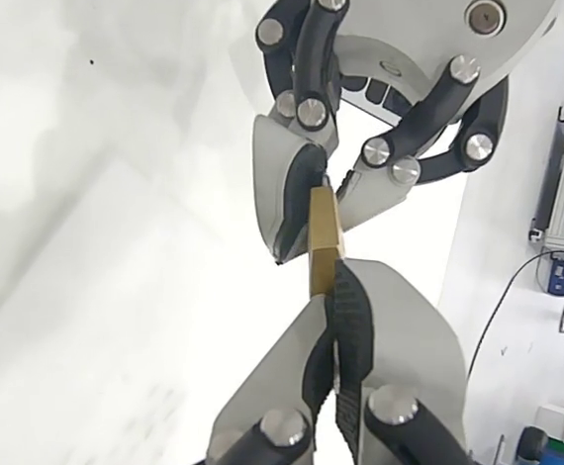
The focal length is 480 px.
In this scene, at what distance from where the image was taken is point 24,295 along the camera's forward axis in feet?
0.71

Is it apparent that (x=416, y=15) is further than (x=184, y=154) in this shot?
No

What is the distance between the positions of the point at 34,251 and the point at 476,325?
2.56 metres

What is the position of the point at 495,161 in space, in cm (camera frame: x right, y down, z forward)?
(106.6, -35.3, 231.7)

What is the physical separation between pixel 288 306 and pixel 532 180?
113.64 inches

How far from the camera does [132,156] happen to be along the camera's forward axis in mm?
249

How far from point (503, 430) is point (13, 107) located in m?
3.71

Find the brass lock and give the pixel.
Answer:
[326,236]

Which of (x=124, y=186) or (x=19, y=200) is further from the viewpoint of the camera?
(x=124, y=186)

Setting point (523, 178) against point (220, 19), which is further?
point (523, 178)

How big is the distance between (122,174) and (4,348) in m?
0.10

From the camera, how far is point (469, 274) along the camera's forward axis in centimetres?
228.6

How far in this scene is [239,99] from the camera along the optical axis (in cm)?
29.5

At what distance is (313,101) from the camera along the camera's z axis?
16.3 cm

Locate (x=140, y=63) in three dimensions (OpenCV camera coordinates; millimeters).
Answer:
(-69, -84, 248)

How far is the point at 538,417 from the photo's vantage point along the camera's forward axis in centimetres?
386.3

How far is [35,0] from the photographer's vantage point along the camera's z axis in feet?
0.70

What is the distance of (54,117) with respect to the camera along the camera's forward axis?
22.2cm
